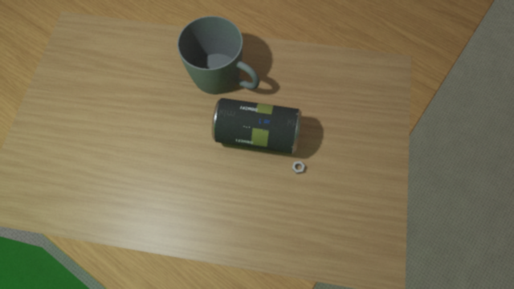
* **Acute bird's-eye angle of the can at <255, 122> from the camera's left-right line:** 10 deg
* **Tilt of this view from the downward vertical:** 22 deg
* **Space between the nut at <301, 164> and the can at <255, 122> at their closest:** 1.3 centimetres
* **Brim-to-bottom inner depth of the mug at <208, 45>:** 8.2 centimetres
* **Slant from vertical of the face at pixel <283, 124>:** 79 deg
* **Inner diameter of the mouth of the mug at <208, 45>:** 9.1 centimetres
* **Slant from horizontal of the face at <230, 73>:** 85 deg
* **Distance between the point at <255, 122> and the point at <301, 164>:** 9.6 centimetres
